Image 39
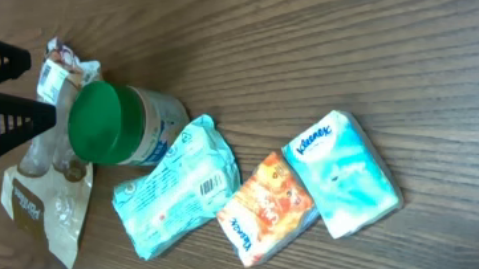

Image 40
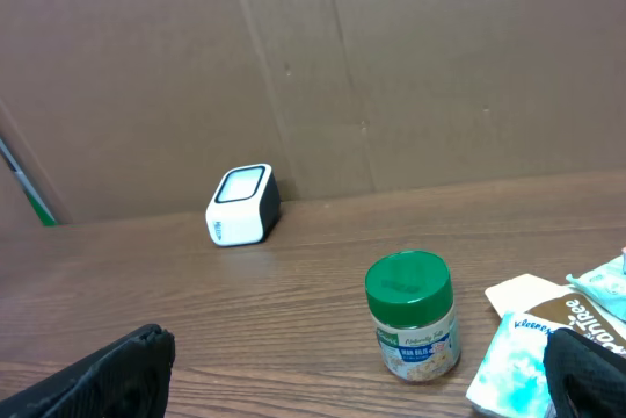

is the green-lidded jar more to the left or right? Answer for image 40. right
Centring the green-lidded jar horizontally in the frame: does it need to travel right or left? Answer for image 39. right
